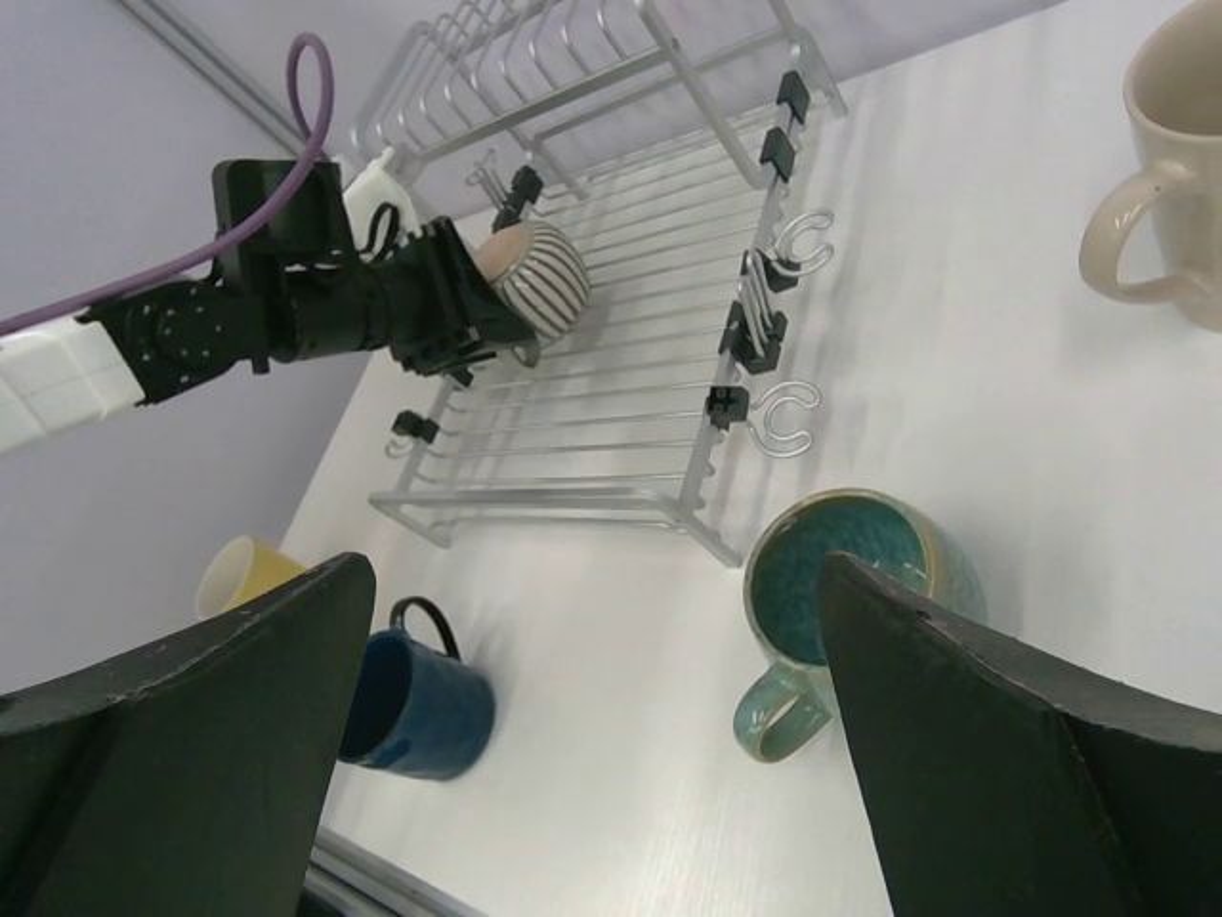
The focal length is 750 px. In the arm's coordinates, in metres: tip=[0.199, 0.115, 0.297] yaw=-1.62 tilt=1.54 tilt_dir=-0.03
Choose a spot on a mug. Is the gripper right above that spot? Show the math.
Mug: at (1173, 85)
Spot straight below the gripper: (962, 830)
Error right in the image ~ 0.195 m
Error up in the image ~ 0.255 m
Image right, in the arm's axes = (cos(yaw), sin(yaw)) = (cos(-1.62), sin(-1.62)) = (-0.049, -0.999)
Image up, in the arm's axes = (-sin(yaw), cos(yaw)) = (0.999, -0.049)
Move = error right * image right + error up * image up = 0.195 * (-0.049, -0.999) + 0.255 * (0.999, -0.049) = (0.245, -0.207) m
Goal = tip + move = (0.199, 0.115) + (0.245, -0.207) = (0.444, -0.092) m
Length of the move = sqrt(0.245**2 + (-0.207)**2) = 0.321 m
Lined up (within 0.02 m)? 0.321 >= 0.02, so no
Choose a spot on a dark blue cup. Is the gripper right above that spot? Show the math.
Dark blue cup: at (422, 711)
Spot straight below the gripper: (962, 830)
Error right in the image ~ -0.292 m
Error up in the image ~ 0.095 m
Image right, in the arm's axes = (cos(yaw), sin(yaw)) = (cos(-1.62), sin(-1.62)) = (-0.049, -0.999)
Image up, in the arm's axes = (-sin(yaw), cos(yaw)) = (0.999, -0.049)
Move = error right * image right + error up * image up = -0.292 * (-0.049, -0.999) + 0.095 * (0.999, -0.049) = (0.109, 0.287) m
Goal = tip + move = (0.199, 0.115) + (0.109, 0.287) = (0.308, 0.402) m
Length of the move = sqrt(0.109**2 + 0.287**2) = 0.307 m
Lined up (within 0.02 m)? 0.307 >= 0.02, so no
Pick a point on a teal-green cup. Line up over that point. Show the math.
Teal-green cup: at (898, 539)
Spot straight below the gripper: (962, 830)
Error right in the image ~ 0.018 m (measured parallel to the ground, though from here the point appears left of the landing spot)
Error up in the image ~ 0.116 m
Image right, in the arm's axes = (cos(yaw), sin(yaw)) = (cos(-1.62), sin(-1.62)) = (-0.049, -0.999)
Image up, in the arm's axes = (-sin(yaw), cos(yaw)) = (0.999, -0.049)
Move = error right * image right + error up * image up = 0.018 * (-0.049, -0.999) + 0.116 * (0.999, -0.049) = (0.115, -0.024) m
Goal = tip + move = (0.199, 0.115) + (0.115, -0.024) = (0.314, 0.091) m
Length of the move = sqrt(0.115**2 + (-0.024)**2) = 0.117 m
Already lined up (within 0.02 m)? 0.117 >= 0.02, so no
